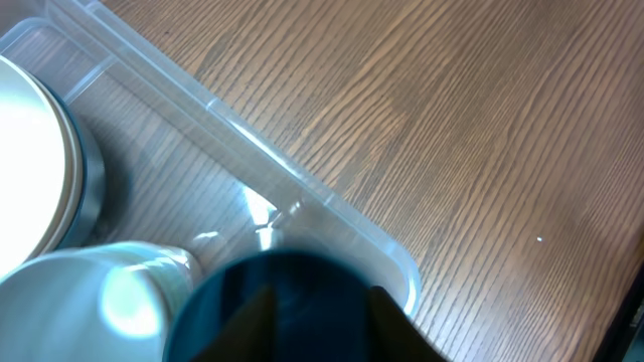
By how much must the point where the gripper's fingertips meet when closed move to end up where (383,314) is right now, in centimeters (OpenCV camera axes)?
(1.5, -0.4, -2.1)

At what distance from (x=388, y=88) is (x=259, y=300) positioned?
29.3 cm

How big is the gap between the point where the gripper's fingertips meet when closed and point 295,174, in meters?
0.091

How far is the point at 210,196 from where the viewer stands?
0.295 meters

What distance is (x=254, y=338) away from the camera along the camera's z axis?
67 mm

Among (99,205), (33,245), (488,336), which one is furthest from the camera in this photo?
(488,336)

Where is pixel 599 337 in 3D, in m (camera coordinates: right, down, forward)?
(0.284, 0.160, 0.333)

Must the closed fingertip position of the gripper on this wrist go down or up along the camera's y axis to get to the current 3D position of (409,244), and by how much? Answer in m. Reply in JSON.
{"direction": "down", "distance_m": 0.027}

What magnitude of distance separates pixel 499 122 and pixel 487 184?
6.9 cm

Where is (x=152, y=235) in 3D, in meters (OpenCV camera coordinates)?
(-0.149, 0.047, 0.284)

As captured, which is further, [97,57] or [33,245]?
[97,57]

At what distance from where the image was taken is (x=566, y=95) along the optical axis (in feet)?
1.182

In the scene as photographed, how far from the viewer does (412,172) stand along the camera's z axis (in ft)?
1.067

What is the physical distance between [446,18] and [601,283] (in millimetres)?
325

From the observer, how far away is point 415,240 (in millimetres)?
318

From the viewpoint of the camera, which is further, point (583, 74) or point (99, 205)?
point (583, 74)

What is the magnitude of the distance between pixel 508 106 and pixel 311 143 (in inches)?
8.58

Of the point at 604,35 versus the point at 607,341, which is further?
the point at 604,35

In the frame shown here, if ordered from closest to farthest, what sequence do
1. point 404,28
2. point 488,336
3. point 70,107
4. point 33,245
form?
point 33,245 → point 70,107 → point 488,336 → point 404,28

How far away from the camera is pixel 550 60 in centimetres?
36.3

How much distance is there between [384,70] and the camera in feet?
1.095

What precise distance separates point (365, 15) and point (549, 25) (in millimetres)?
216

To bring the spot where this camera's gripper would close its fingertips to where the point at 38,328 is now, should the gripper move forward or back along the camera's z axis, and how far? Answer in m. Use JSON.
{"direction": "forward", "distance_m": 0.073}

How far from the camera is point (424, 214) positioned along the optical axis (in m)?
0.322

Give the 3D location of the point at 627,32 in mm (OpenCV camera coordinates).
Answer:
(358, -176, 382)

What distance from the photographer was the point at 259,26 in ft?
1.052

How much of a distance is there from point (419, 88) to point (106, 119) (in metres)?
0.299
